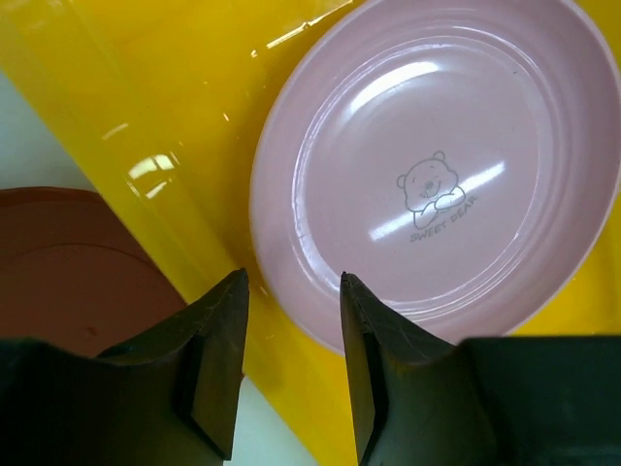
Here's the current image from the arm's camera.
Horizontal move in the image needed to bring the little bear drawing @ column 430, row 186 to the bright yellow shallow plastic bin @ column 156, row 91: left.
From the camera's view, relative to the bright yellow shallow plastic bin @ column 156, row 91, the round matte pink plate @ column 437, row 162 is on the right.
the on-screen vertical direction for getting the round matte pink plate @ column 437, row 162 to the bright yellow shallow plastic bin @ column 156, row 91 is up
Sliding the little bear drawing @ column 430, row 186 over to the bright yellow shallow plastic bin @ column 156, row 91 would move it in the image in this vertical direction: up.
